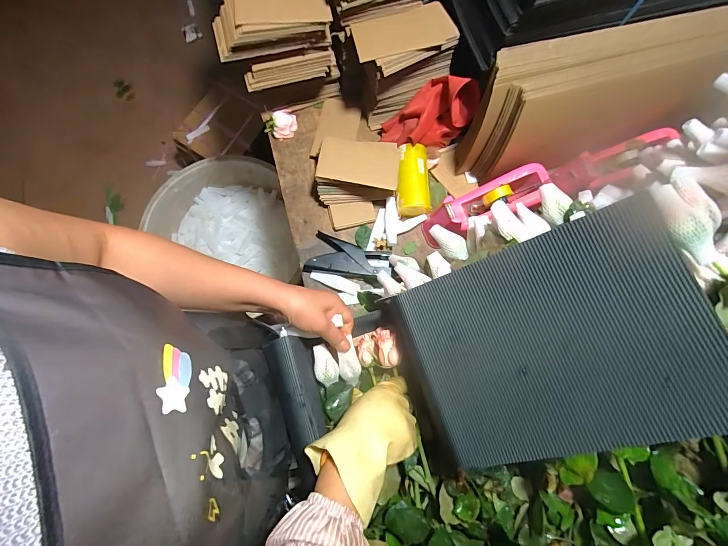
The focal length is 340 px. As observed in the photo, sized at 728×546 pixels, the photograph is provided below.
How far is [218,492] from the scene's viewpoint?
9.43 inches

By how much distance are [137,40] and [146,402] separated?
7.484ft

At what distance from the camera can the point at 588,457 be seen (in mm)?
321

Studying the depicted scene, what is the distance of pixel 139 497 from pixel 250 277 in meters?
0.276

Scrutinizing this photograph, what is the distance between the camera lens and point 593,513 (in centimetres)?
37.3

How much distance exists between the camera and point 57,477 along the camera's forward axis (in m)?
0.155

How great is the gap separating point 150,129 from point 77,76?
1.991 ft

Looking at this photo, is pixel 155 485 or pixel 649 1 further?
pixel 649 1

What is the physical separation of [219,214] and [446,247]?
101.4 cm

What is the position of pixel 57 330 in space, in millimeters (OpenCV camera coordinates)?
(-174, 33, 194)

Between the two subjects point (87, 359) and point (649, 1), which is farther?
point (649, 1)

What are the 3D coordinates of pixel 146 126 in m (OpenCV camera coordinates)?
(-1.062, -0.715, 1.668)

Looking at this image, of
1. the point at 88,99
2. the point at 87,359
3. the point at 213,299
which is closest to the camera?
the point at 87,359

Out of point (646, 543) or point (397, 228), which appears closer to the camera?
point (646, 543)

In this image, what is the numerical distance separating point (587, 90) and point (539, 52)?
8.6 centimetres

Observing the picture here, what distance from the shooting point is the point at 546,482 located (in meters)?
0.397

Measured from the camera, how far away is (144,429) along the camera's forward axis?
206 millimetres

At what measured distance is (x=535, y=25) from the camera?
0.443 metres

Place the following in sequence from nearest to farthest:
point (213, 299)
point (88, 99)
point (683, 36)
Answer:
point (213, 299), point (683, 36), point (88, 99)

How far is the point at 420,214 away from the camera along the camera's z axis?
0.633m

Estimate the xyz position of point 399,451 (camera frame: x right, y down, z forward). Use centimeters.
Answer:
(4.3, 21.5, 41.1)

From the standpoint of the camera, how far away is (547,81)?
0.470 meters

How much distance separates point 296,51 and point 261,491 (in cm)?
64.5
